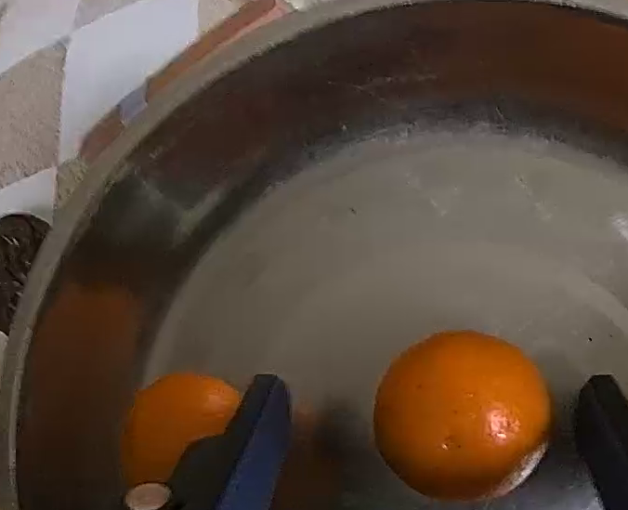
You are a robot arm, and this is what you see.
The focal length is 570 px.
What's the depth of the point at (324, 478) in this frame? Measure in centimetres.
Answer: 13.6 centimetres.
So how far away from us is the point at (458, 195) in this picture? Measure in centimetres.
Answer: 14.3 centimetres.
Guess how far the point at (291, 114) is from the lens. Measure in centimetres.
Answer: 15.2 centimetres.
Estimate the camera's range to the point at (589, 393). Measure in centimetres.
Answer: 10.0 centimetres.
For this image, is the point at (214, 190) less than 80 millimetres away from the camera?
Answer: Nope.
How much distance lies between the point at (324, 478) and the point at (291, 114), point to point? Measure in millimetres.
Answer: 95 millimetres.
